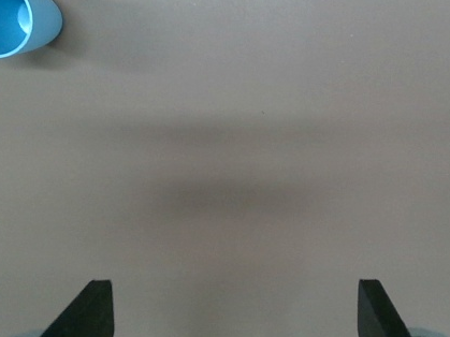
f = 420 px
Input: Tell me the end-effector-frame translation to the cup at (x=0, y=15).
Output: 27.8 centimeters to the left; 16.3 centimeters up; 30.3 centimeters forward
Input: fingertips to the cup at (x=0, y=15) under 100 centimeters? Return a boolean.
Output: True
